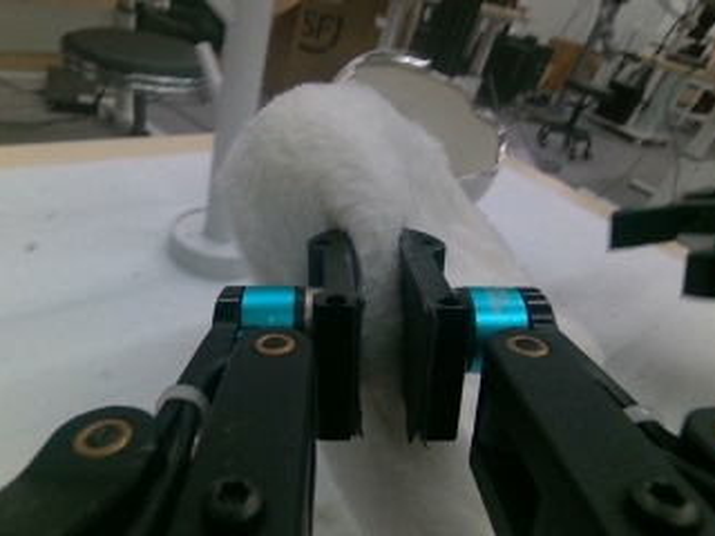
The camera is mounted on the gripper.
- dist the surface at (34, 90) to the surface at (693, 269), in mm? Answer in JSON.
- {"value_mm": 2304}
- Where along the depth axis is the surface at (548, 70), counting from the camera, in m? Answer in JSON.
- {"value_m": 3.813}
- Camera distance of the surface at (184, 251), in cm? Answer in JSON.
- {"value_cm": 27.0}
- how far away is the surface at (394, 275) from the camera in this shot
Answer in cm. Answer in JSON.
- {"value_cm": 10.1}
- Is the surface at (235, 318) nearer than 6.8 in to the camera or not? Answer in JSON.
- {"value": true}
